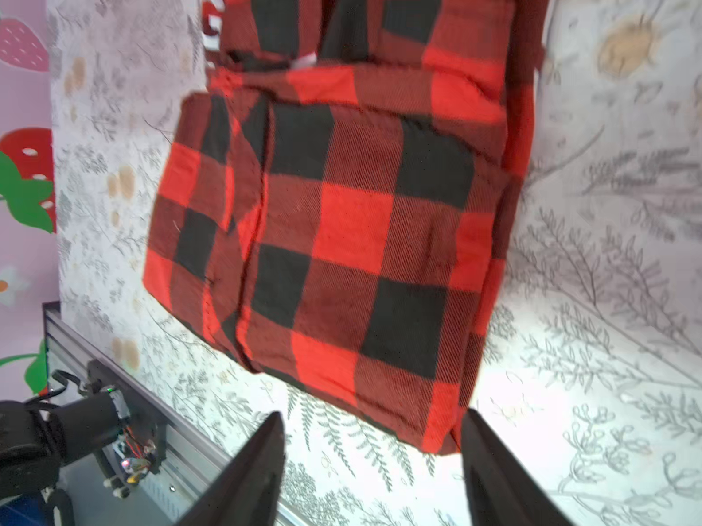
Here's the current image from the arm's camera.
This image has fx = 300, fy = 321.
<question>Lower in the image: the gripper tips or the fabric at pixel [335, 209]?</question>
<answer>the gripper tips</answer>
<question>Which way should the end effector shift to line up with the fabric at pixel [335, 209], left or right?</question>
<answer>left</answer>
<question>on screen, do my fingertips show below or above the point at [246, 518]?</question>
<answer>above</answer>
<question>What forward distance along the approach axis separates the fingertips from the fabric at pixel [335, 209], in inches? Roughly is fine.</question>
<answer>4 in</answer>
